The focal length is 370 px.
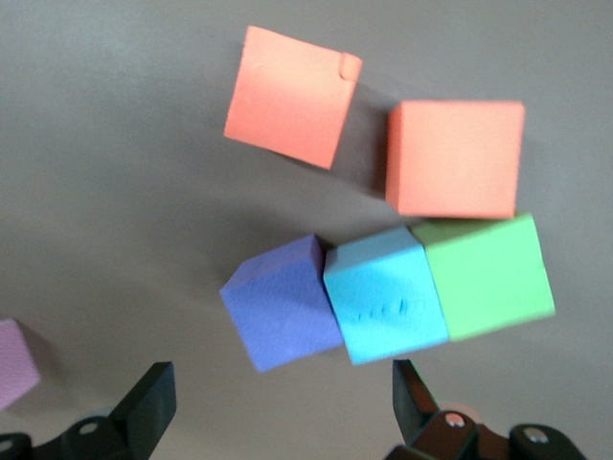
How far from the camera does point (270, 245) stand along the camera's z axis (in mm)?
275

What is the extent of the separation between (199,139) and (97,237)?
114 mm

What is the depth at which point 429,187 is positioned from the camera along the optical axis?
0.198 m

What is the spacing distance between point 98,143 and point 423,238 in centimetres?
24.1

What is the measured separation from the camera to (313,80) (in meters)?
0.192

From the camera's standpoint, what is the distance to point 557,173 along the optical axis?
245 millimetres

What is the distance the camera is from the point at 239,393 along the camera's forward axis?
11.89 inches

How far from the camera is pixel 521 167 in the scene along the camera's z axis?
24.7cm

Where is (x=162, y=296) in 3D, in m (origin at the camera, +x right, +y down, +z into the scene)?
(-0.115, 0.051, 0.291)

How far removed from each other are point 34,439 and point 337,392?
279 millimetres

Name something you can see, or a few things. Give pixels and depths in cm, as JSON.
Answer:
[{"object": "green foam cube", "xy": [488, 276], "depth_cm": 20.2}]

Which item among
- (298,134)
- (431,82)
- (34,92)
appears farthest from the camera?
(34,92)

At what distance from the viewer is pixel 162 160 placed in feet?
0.887

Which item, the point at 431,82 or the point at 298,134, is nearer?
the point at 298,134

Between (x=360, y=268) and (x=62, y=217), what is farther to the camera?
(x=62, y=217)

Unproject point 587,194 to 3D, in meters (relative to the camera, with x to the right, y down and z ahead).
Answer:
(0.187, -0.025, 0.246)

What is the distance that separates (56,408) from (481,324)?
0.356m

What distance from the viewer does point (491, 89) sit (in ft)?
0.786
